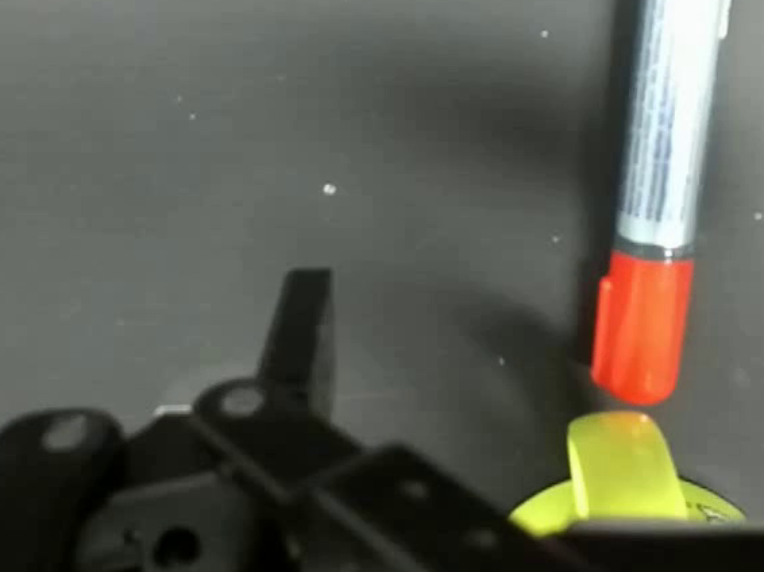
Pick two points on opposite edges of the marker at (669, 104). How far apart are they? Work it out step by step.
Physical size ≈ 1.7 cm
Endpoints: (630, 100), (709, 110)
Size in pixels = sqrt((709 - 630)^2 + (110 - 100)^2) = 80 px
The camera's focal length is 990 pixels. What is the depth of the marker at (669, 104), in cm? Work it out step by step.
Distance from the camera = focal length * physical size / size in pixels = 990 * 1.7 / 80 = 21.0 cm
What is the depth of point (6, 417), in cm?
25.3
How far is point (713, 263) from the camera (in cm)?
23.4
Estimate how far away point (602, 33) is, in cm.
22.1
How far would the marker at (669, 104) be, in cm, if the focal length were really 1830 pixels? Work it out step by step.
Distance from the camera = focal length * physical size / size in pixels = 1830 * 1.7 / 80 = 38.9 cm
